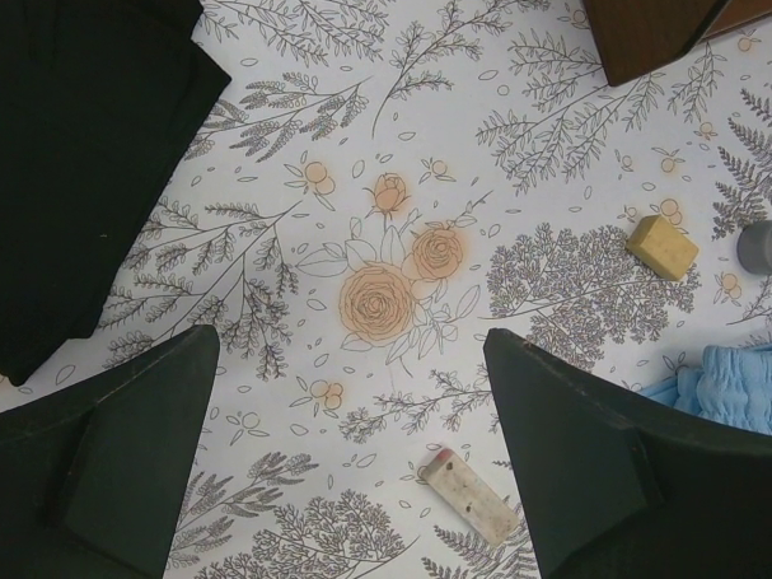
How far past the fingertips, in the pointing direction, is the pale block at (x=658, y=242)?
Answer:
10.5 cm
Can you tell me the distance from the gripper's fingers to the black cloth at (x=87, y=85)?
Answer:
16.6 cm
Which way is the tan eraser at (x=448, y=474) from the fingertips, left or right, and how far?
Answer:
right by 4.8 cm
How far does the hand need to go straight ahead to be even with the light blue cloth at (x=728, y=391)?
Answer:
3.4 cm
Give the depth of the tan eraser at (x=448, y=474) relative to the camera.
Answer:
25.0 cm
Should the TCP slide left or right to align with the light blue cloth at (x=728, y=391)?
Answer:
right
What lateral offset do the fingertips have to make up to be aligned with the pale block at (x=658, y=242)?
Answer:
right by 16.5 cm
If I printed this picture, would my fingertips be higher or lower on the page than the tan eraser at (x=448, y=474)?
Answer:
higher
